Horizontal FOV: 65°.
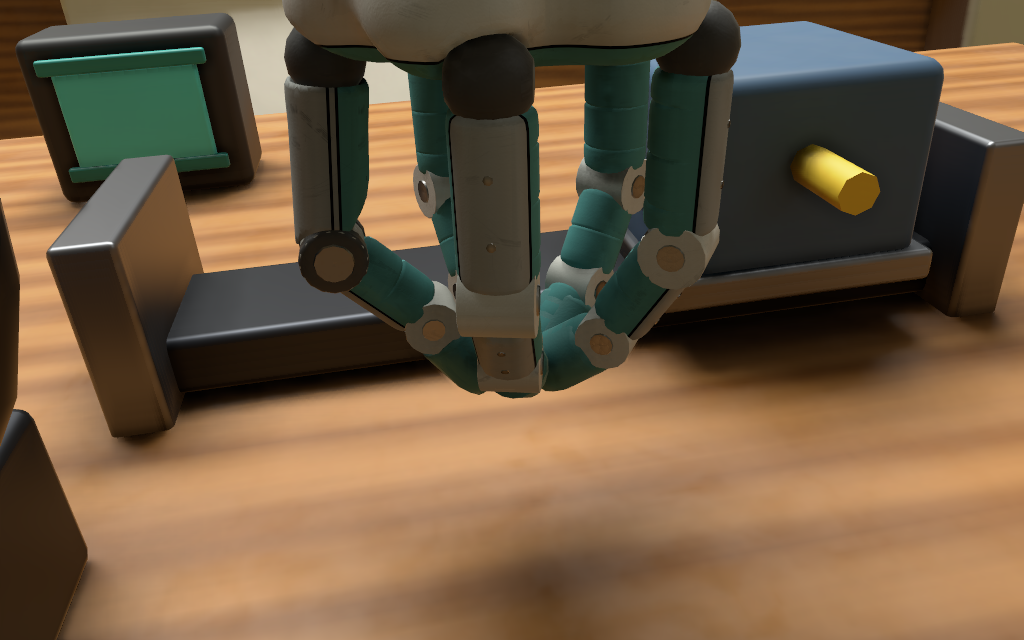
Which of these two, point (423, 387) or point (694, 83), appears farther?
point (423, 387)

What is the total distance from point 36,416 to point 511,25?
0.281 metres

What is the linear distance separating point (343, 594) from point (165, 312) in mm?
153

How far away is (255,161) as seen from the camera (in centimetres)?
58.6

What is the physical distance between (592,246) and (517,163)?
8.9 cm

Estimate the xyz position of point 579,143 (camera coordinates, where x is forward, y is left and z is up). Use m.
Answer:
(0.623, -0.052, 0.137)

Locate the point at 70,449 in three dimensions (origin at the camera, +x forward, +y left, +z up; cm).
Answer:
(30.9, 17.0, -5.0)

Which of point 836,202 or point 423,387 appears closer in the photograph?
point 836,202

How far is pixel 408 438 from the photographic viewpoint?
0.997 feet

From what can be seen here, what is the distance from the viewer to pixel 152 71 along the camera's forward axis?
52.1cm

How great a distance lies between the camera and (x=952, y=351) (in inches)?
13.25

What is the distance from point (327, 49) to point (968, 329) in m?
0.302

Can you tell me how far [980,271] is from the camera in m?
0.351

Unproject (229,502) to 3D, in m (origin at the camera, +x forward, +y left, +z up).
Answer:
(0.278, 0.098, -0.063)

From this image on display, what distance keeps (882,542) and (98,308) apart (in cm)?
27.5

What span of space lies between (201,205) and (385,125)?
8.12 inches

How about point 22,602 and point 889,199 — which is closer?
point 22,602

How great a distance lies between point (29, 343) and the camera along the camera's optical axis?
38.6cm

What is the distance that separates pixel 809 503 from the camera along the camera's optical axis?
10.31 inches

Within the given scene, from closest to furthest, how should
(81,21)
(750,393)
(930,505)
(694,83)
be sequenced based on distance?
(694,83), (930,505), (750,393), (81,21)

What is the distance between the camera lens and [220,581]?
24.6 centimetres

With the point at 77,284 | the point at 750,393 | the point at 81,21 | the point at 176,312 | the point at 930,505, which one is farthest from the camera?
the point at 81,21

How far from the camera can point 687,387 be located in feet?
1.062
